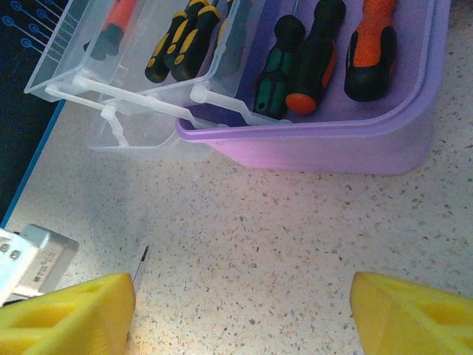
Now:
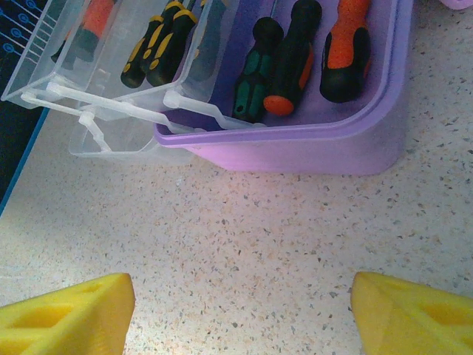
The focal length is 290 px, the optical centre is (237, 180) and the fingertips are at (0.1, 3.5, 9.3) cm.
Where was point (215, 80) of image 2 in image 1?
[241, 76]
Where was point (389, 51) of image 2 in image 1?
[426, 51]
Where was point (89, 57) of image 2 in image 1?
[115, 51]
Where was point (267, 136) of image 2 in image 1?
[293, 132]
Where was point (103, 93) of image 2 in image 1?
[124, 88]
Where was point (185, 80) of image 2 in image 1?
[213, 74]
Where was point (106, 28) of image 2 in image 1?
[130, 23]
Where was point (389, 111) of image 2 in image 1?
[422, 111]
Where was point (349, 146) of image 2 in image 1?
[375, 144]
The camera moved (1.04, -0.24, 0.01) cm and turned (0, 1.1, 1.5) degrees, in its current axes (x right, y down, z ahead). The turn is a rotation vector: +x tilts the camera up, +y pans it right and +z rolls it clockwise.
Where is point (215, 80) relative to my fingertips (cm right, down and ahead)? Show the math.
Same point in image 1: (241, 76)
Lens distortion: small
With the camera's turn undone = (241, 76) rotated by (0, -1.1, -1.5) degrees = (233, 76)
Shift in x = 233 - 215 = 18 px
Pixels from centre = 233 - 237 = -4 px
Depth = (focal length * move right - pixels from centre * move ahead) / shift = (290 * 1.04 - (-4) * 0.01) / 18 = (301.6 - (-0.04)) / 18 = 301.64 / 18 = 16.8 cm
Right of the camera = (x - centre x) * depth / focal length = (215 - 237) * 16.8 / 290 = -1.3 cm
Down from the camera = (y - centre y) * depth / focal length = (80 - 180) * 16.8 / 290 = -5.8 cm
Offset = (right, down, depth) - fingertips = (-1.3, -5.8, 16.8) - (0.1, 3.5, 9.3) = (-1.4, -9.3, 7.5) cm
Between the fingers? no
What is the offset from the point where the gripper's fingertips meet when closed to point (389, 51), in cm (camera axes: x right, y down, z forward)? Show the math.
Same point in image 1: (426, 51)
Lens distortion: small
With the camera's turn undone = (426, 51) rotated by (0, -1.1, -1.5) degrees = (415, 48)
Shift in x = 415 - 389 = 26 px
Pixels from centre = 415 - 237 = 178 px
Depth = (focal length * move right - pixels from centre * move ahead) / shift = (290 * 1.04 - 178 * 0.01) / 26 = (301.6 - 1.78) / 26 = 299.82 / 26 = 11.5 cm
Right of the camera = (x - centre x) * depth / focal length = (389 - 237) * 11.5 / 290 = 6.0 cm
Down from the camera = (y - centre y) * depth / focal length = (51 - 180) * 11.5 / 290 = -5.1 cm
Offset = (right, down, depth) - fingertips = (6.0, -5.1, 11.5) - (0.1, 3.5, 9.3) = (5.9, -8.6, 2.2) cm
Between the fingers? no
